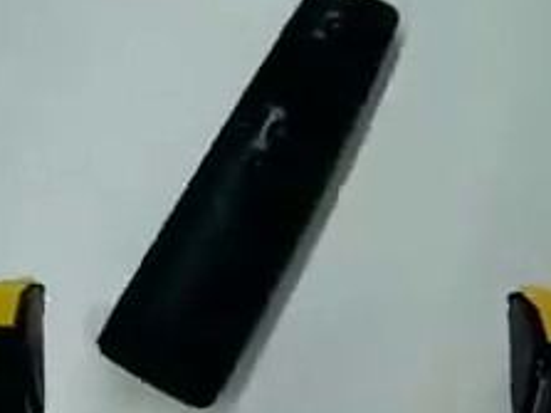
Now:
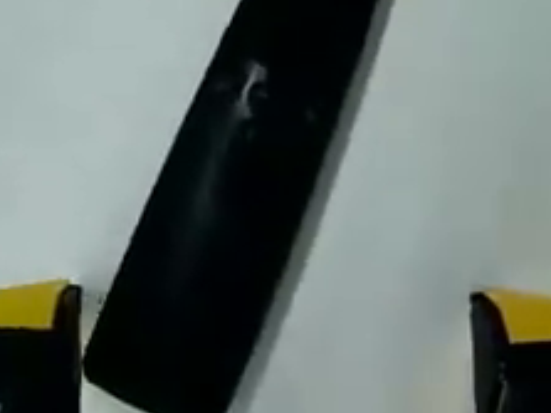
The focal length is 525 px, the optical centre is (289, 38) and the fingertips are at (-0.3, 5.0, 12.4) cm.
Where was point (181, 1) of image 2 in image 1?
[210, 51]
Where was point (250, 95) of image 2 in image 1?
[269, 131]
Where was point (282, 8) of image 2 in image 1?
[299, 66]
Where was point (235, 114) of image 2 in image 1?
[252, 147]
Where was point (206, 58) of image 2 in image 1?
[227, 99]
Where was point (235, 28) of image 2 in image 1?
[259, 80]
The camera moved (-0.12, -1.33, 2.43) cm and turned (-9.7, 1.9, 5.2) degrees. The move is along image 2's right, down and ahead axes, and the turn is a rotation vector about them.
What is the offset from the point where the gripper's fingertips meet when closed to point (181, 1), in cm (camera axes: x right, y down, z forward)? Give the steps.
In image 1: (210, 51)
Lens distortion: small
Corrected for the turn = (210, 51) rotated by (9.7, -1.9, -5.2) degrees = (189, -30)
Parallax in y = -30 - 1 = -31 px
Pixels from centre = -30 - 38 = -68 px
Depth = (focal length × move down - pixels from centre × move ahead) / parallax = (525 × (-1.33) - (-68) × 2.43) / (-31) = (-698.25 - (-165.24)) / (-31) = -533.01 / (-31) = 17.2 cm
Right of the camera = (x - centre x) × depth / focal length = (181 - 289) × 17.2 / 525 = -3.5 cm
Down from the camera = (y - centre y) × depth / focal length = (1 - 38) × 17.2 / 525 = -1.2 cm
Offset = (right, down, depth) - fingertips = (-3.5, -1.2, 17.2) - (-0.3, 5.0, 12.4) = (-3.2, -6.2, 4.8) cm
Would the fingertips close on that exact spot? no
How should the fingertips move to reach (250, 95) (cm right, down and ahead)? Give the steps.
In image 1: (269, 131)
Lens distortion: small
Corrected for the turn = (269, 131) rotated by (9.7, -1.9, -5.2) degrees = (256, 44)
Parallax in y = 44 - 95 = -51 px
Pixels from centre = 44 - 38 = 6 px
Depth = (focal length × move down - pixels from centre × move ahead) / parallax = (525 × (-1.33) - 6 × 2.43) / (-51) = (-698.25 - 14.58) / (-51) = -712.83 / (-51) = 14.0 cm
Right of the camera = (x - centre x) × depth / focal length = (250 - 289) × 14.0 / 525 = -1.0 cm
Down from the camera = (y - centre y) × depth / focal length = (95 - 38) × 14.0 / 525 = 1.5 cm
Offset = (right, down, depth) - fingertips = (-1.0, 1.5, 14.0) - (-0.3, 5.0, 12.4) = (-0.7, -3.5, 1.6) cm
Would the fingertips close on that exact spot? no
